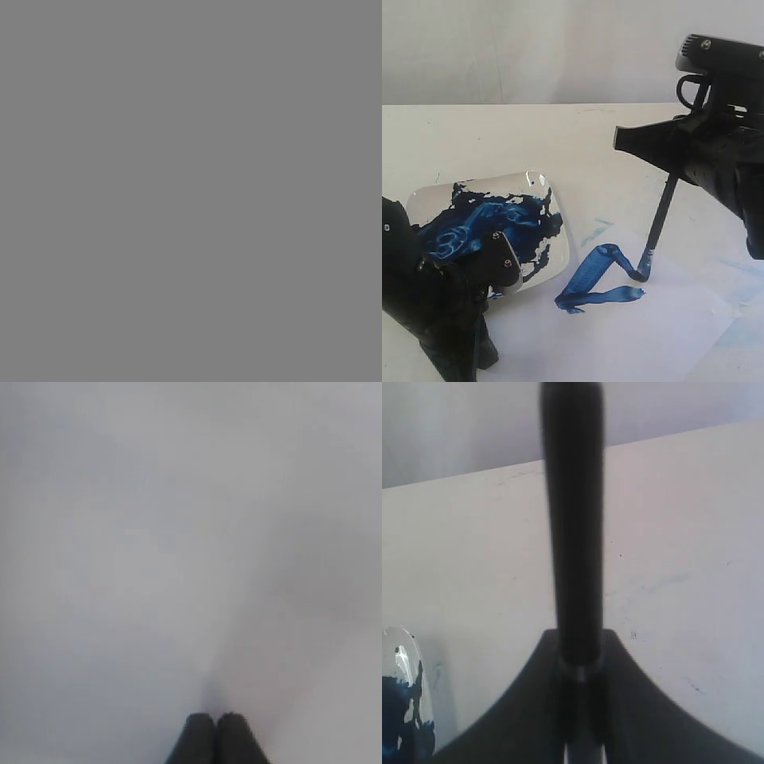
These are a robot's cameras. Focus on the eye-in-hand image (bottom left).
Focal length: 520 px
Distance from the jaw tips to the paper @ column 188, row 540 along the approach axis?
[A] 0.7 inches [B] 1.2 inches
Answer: [A]
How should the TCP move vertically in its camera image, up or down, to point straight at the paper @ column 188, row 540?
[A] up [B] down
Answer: [A]
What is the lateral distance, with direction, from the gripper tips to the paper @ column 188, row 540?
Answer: 0.2 inches left
